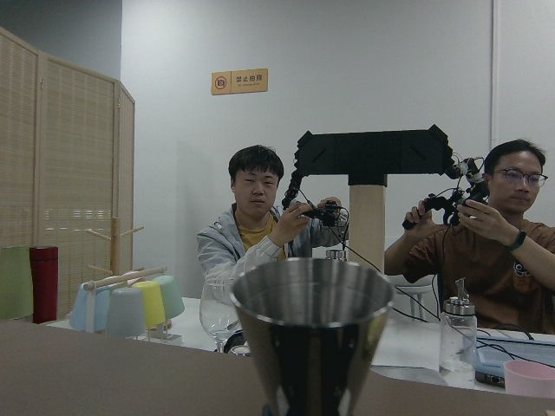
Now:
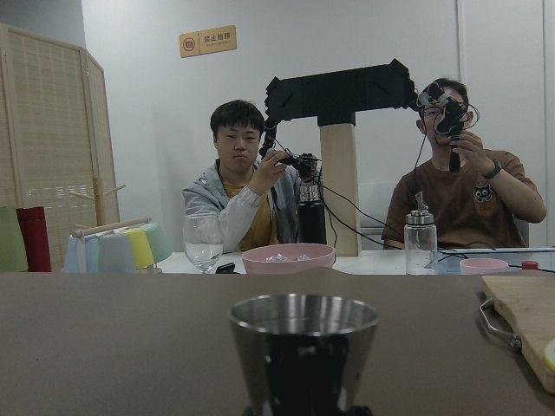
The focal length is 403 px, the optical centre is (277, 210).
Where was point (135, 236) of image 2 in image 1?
[149, 291]
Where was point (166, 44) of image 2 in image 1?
[199, 81]
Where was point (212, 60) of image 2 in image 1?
[241, 100]
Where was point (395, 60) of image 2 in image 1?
[434, 125]
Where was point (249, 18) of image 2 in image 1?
[282, 63]
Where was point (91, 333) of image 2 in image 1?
out of view
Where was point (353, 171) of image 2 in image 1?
[381, 235]
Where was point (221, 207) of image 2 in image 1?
[236, 254]
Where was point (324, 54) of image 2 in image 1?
[354, 104]
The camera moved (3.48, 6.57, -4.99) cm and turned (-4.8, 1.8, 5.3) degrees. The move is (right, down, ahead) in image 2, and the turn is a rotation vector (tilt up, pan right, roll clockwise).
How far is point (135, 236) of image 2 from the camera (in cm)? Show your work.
Same point in image 1: (149, 291)
Lens distortion: small
Corrected for the turn = (149, 291) rotated by (4.8, -1.8, -5.3) degrees = (143, 269)
Disparity in y = 269 - 236 = 33 px
Pixels from centre = 269 - 210 = 59 px
Depth = (focal length × move down - pixels from centre × move ahead) / disparity = (403 × 6.57 - 59 × (-4.99)) / 33 = (2647.71 - (-294.41)) / 33 = 2942.12 / 33 = 89.2 cm
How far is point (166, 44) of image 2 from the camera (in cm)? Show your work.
Same point in image 1: (199, 81)
Lens distortion: small
Corrected for the turn = (199, 81) rotated by (4.8, -1.8, -5.3) degrees = (170, 50)
Disparity in y = 50 - 44 = 6 px, too small to triangulate
Depth ≈ 272.9 cm
